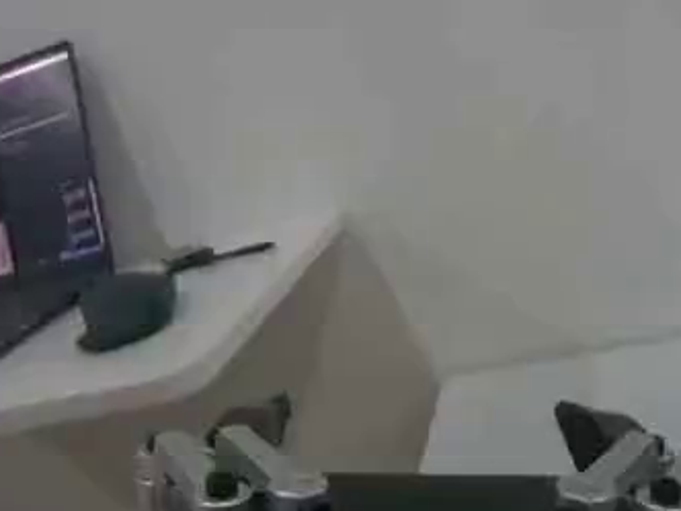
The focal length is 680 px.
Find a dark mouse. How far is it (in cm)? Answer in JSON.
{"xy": [130, 304], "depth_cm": 46.0}
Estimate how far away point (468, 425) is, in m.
0.630
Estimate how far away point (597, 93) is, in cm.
61.8
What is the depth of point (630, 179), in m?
0.636
